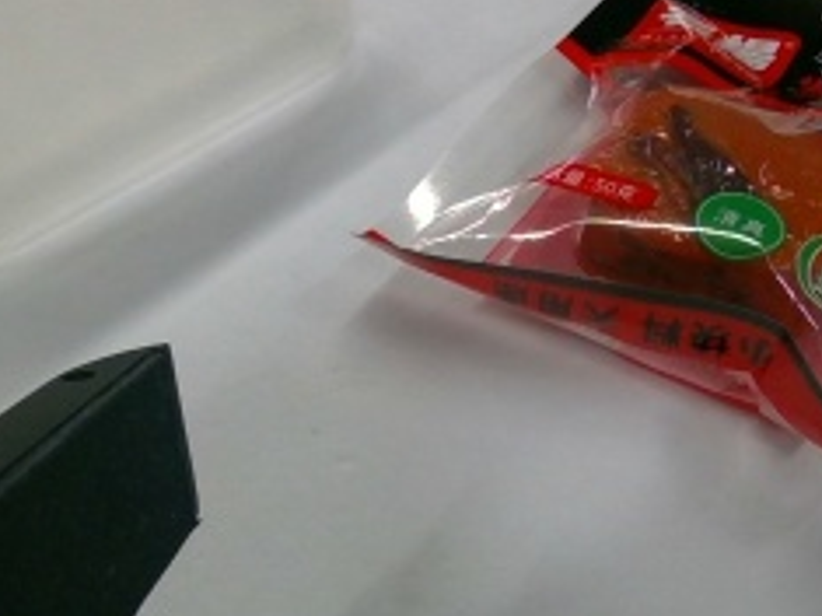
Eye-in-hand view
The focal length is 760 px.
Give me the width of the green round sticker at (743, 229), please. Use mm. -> ~17 mm
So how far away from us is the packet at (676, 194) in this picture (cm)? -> ~15.1 cm
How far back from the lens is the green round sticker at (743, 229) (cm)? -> ~14.4 cm
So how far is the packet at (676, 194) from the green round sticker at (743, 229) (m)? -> ~0.015 m
